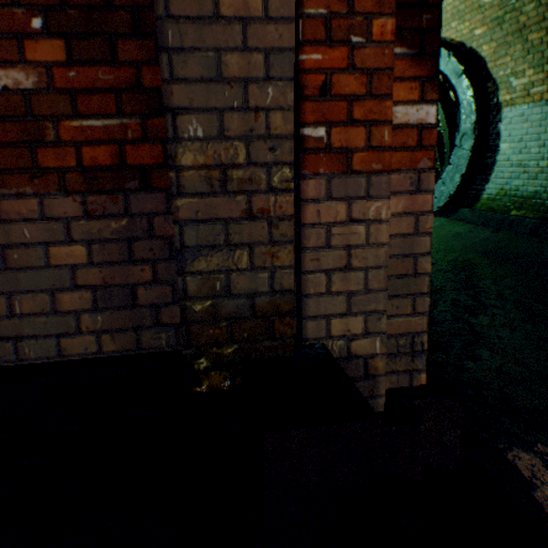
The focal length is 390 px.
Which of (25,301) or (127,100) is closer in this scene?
(127,100)

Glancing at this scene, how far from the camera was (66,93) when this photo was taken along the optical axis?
1.30 m

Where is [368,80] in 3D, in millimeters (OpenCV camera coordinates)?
(347, -715, 1412)

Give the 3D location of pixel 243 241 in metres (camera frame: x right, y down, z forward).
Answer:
(-0.11, -0.12, 1.39)

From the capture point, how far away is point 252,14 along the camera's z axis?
118cm

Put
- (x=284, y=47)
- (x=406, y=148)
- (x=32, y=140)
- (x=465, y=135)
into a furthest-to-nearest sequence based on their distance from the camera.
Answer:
(x=465, y=135) → (x=406, y=148) → (x=32, y=140) → (x=284, y=47)

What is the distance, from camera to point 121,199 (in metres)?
1.44

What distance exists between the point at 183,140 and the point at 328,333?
95 centimetres

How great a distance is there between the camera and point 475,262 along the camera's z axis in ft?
19.1

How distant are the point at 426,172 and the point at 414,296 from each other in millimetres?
562

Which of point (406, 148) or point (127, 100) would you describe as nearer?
point (127, 100)

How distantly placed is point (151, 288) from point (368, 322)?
2.92ft

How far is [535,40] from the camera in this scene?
5.42 m

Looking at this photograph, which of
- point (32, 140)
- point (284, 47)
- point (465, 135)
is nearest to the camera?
point (284, 47)

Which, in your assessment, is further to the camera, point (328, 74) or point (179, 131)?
point (328, 74)

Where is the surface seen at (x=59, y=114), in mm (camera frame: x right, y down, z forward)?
(-771, -577, 1313)

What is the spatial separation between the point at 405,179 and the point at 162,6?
1.16 m

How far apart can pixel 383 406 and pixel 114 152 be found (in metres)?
1.52

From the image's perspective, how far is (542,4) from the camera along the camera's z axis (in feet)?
16.7

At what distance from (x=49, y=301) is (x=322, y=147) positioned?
120 cm

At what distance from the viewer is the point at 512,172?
6266 millimetres

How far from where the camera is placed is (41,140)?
4.34ft

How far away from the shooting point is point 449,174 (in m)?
7.25
